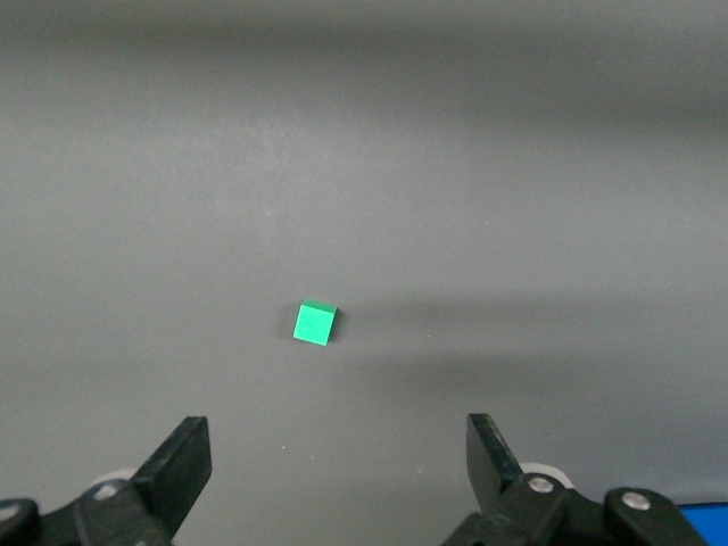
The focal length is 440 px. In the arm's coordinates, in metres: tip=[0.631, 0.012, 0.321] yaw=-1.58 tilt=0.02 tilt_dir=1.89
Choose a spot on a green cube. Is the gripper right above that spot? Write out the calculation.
Green cube: at (314, 323)
Where the gripper would land: (364, 307)
Gap right in the image ≈ -0.051 m
Gap up in the image ≈ -0.012 m
Image right, in the arm's axes = (cos(yaw), sin(yaw)) = (cos(-1.58), sin(-1.58)) = (-0.009, -1.000)
Image up, in the arm's axes = (-sin(yaw), cos(yaw)) = (1.000, -0.009)
Move = gap right * image right + gap up * image up = -0.051 * (-0.009, -1.000) + (-0.012) * (1.000, -0.009) = (-0.012, 0.051) m
New position = tip + move = (0.631, 0.012) + (-0.012, 0.051) = (0.619, 0.063) m
Length of the move = sqrt((-0.012)^2 + 0.051^2) = 0.052 m
Lined up (within 0.02 m)? 0.052 >= 0.02, so no
